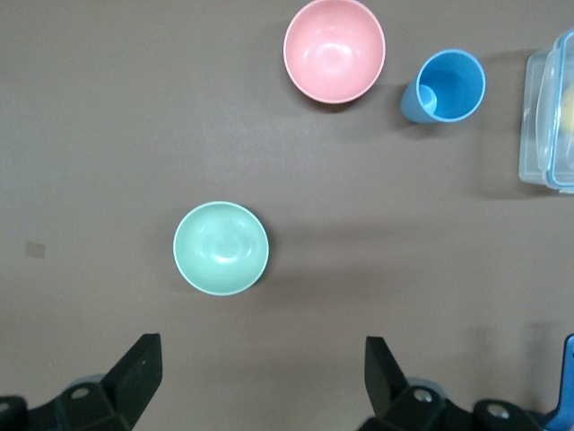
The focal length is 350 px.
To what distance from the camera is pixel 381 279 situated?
1.805 feet

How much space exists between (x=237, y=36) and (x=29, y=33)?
30.5cm

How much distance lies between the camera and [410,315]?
55.7 cm

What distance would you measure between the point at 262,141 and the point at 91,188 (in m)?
0.274

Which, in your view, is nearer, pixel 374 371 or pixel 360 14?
pixel 374 371

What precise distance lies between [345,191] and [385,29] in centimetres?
24.3

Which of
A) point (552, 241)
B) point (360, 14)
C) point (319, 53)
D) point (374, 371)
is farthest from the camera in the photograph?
point (552, 241)

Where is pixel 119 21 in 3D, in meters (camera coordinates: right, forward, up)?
(-0.248, 0.503, 0.285)

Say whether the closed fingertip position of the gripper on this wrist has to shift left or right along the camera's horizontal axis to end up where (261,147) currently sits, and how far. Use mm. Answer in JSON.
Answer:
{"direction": "left", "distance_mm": 31}

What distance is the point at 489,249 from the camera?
54.4 cm

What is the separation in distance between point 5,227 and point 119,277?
0.633ft

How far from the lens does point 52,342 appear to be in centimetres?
56.4

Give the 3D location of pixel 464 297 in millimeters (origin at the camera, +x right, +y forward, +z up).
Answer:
(280, 553, -129)

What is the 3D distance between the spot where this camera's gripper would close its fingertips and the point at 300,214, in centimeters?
38.1

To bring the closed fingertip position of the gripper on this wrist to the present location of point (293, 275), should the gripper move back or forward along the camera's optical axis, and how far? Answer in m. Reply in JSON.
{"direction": "forward", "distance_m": 0.387}

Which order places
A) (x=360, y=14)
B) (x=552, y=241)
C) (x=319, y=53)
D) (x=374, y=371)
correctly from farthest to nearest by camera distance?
1. (x=552, y=241)
2. (x=319, y=53)
3. (x=360, y=14)
4. (x=374, y=371)

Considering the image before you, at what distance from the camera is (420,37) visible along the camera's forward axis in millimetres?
505

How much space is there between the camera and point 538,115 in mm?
476

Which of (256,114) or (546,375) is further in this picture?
(546,375)

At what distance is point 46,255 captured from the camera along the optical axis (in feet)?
1.791

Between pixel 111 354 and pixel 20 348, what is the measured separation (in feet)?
0.491

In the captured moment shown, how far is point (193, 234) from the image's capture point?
51.7 centimetres

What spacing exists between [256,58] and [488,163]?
1.259 ft

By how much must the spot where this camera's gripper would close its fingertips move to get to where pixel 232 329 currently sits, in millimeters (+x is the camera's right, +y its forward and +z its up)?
(-81, 399, -124)

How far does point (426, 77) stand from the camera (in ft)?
1.590

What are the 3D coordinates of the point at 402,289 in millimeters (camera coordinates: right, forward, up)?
(180, 552, -116)

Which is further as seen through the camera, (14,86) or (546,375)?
(546,375)
